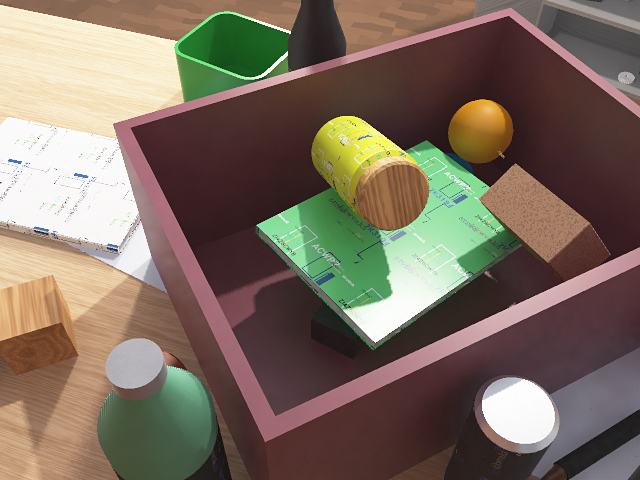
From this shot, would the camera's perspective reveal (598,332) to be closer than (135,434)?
No

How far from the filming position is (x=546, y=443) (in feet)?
1.319

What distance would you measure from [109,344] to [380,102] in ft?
1.120

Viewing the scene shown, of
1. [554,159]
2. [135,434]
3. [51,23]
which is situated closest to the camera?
[135,434]

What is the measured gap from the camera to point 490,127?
25.01 inches

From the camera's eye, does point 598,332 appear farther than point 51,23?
No

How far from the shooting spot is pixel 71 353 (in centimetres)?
58.2

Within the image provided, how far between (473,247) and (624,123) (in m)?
0.164

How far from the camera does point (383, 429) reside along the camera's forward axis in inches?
17.04

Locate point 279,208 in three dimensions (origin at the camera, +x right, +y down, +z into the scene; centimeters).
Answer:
(-4.2, -3.3, 68.3)

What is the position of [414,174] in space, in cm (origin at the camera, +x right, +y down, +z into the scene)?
(7.1, -4.9, 49.8)

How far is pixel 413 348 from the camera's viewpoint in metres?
0.591

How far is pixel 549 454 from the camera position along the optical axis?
20.95 inches

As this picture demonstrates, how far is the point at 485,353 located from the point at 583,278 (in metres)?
0.083

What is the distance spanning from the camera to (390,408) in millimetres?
412

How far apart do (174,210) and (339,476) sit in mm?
289

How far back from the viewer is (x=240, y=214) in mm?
662
